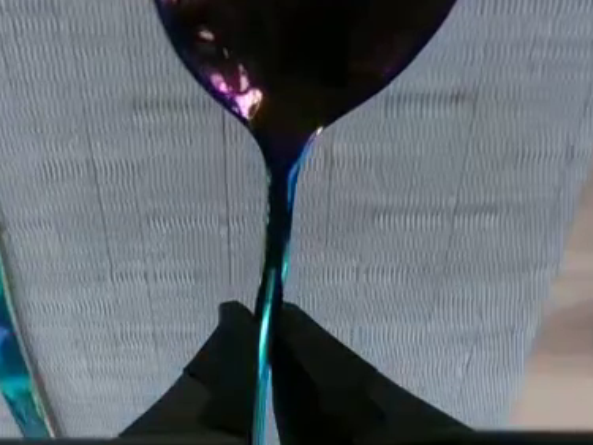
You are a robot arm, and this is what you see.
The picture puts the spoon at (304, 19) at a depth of 8 centimeters.
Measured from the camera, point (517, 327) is 14 centimeters away.
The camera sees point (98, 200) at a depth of 11 centimeters.
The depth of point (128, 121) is 11 centimeters.
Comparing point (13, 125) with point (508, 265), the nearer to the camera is point (13, 125).
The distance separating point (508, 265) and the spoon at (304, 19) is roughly 8 centimeters.
